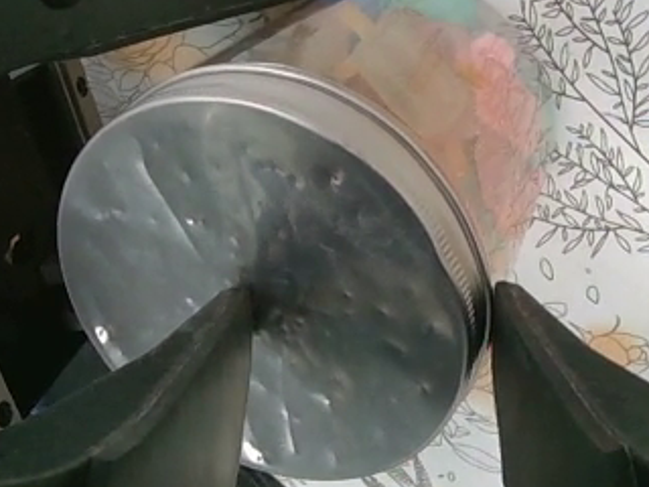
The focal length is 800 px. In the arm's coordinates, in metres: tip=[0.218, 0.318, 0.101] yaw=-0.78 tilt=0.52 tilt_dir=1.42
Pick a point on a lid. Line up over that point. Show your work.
Lid: at (260, 177)
Going straight down, the gripper lands at: (372, 304)
Error right in the image ≈ -0.017 m
Error up in the image ≈ 0.027 m
Image right, in the arm's axes = (cos(yaw), sin(yaw)) = (cos(-0.78), sin(-0.78)) = (0.711, -0.703)
Image up, in the arm's axes = (-sin(yaw), cos(yaw)) = (0.703, 0.711)
Move = error right × image right + error up × image up = -0.017 × (0.711, -0.703) + 0.027 × (0.703, 0.711) = (0.007, 0.031) m
Goal = tip + move = (0.218, 0.318) + (0.007, 0.031) = (0.225, 0.349) m
Length of the move = √(0.007² + 0.031²) = 0.032 m
Already lined up (within 0.02 m)? 0.032 ≥ 0.02, so no
